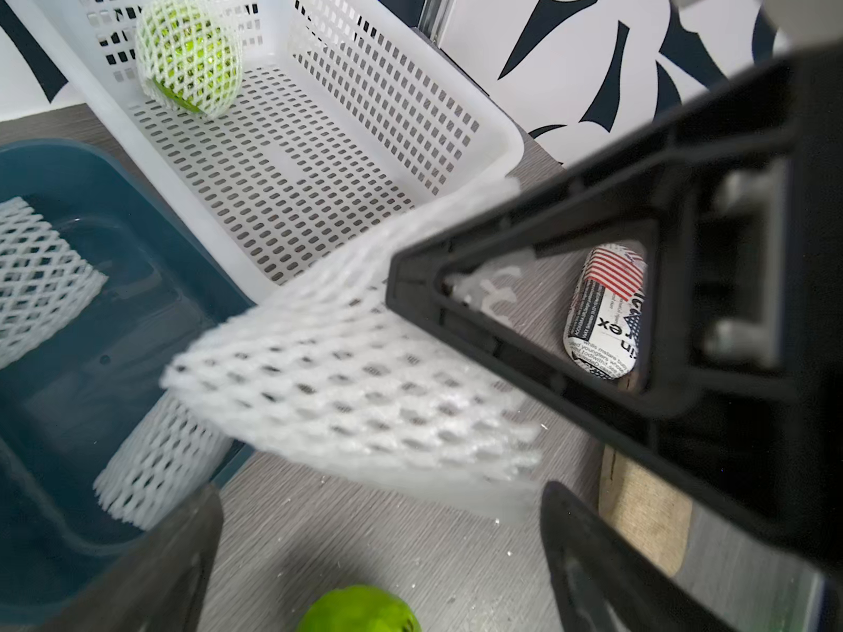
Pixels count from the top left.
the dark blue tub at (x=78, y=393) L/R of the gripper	left
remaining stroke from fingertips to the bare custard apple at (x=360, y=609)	3.2 centimetres
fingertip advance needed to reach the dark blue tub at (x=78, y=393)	11.7 centimetres
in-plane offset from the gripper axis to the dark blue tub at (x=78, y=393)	left: 19.1 centimetres and down: 6.3 centimetres
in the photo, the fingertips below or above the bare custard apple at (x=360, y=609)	above
